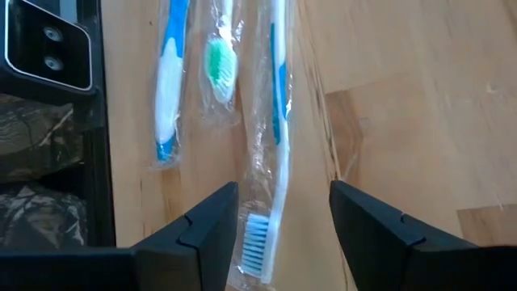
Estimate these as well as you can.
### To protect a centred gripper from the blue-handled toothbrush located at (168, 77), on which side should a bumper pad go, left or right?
left

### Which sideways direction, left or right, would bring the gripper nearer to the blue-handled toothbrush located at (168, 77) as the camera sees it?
left

